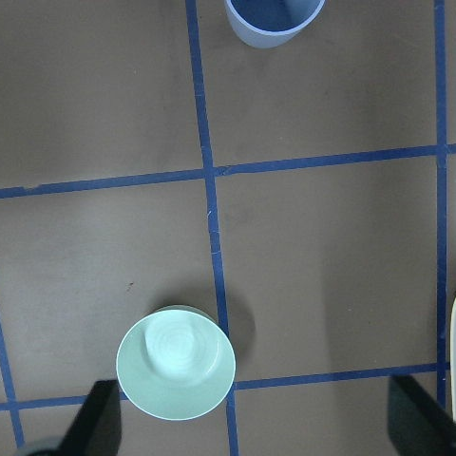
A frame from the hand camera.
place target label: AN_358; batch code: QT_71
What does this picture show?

It shows a top-down view of a grey-brown surface marked with blue grid lines, with a pale green round dish and part of a light blue cup on it.

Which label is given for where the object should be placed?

The place target label is AN_358.

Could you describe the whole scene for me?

The view looks down on a grey-brown surface divided by blue lines into a grid. A pale mint round dish sits toward the lower left, a light blue cup is cut off at the top, and a pale curved edge shows at the right. Dark, blurry gripper parts poke in at the bottom corners.

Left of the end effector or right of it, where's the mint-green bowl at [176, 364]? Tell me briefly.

It's left for the mint-green bowl at [176, 364].

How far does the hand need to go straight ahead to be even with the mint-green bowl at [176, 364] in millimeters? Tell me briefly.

311 millimeters from the fingertips.

